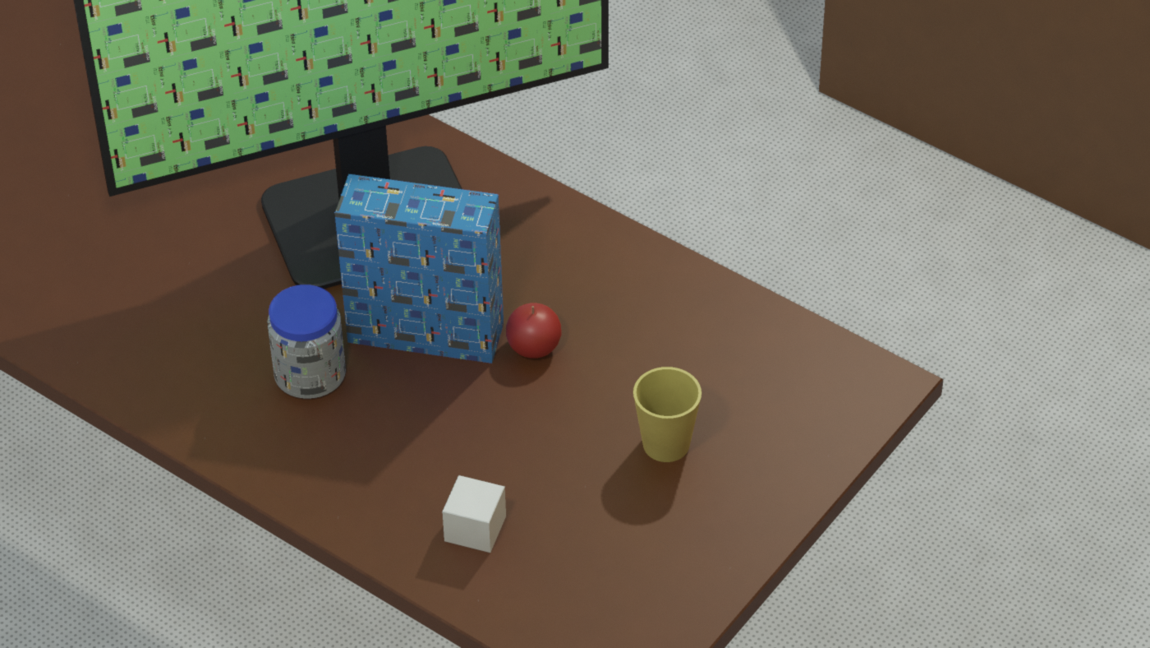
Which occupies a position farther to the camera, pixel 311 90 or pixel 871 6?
pixel 871 6

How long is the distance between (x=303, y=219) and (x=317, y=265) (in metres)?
0.073

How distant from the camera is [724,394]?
3175 mm

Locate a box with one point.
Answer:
(420,267)

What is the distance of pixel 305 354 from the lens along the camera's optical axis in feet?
10.226

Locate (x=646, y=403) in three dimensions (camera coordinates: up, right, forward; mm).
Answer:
(-83, 74, 3106)

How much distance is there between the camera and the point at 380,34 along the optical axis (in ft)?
10.353

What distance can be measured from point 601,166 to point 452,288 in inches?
51.43

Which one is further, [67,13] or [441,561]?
[67,13]

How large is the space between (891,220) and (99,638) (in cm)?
130.5

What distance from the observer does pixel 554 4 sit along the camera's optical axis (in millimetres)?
3213

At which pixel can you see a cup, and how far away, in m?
(667, 411), 3.127 m

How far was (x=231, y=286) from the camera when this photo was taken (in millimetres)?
3289

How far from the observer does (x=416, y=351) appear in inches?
126.69

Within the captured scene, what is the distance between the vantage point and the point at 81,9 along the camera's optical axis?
2989 millimetres

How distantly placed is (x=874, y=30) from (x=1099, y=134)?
375 mm

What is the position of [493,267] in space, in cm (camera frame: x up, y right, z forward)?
(5.9, -8.6, 312.9)

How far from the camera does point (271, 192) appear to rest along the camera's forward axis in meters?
3.373

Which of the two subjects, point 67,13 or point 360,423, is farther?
point 67,13
